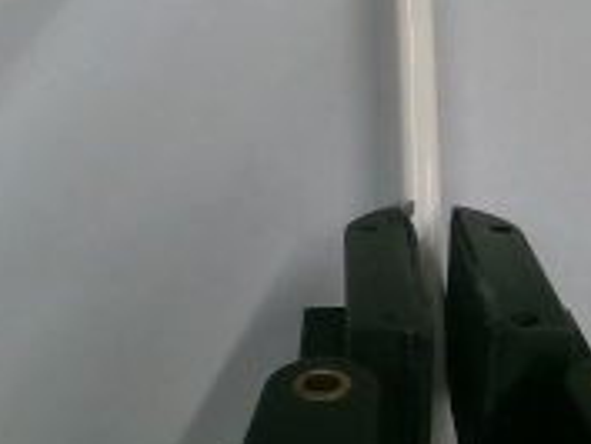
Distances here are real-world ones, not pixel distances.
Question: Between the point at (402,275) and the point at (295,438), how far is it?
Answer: Approximately 1.1 inches.

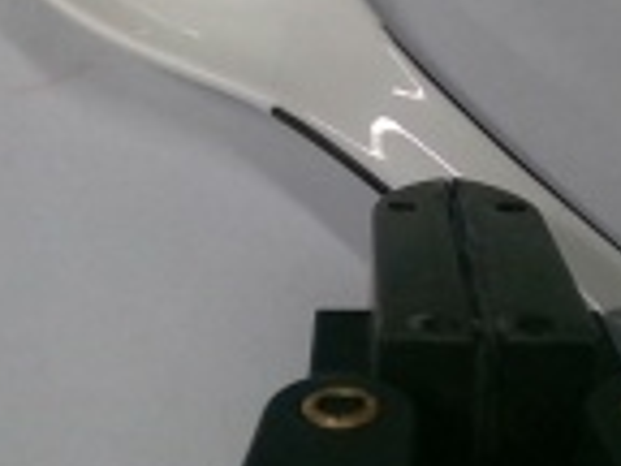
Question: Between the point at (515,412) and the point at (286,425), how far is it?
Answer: Approximately 0.7 inches.

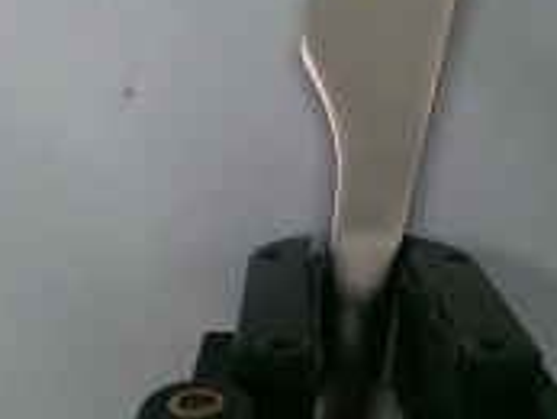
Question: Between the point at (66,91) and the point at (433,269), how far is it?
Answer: Approximately 2.4 inches.

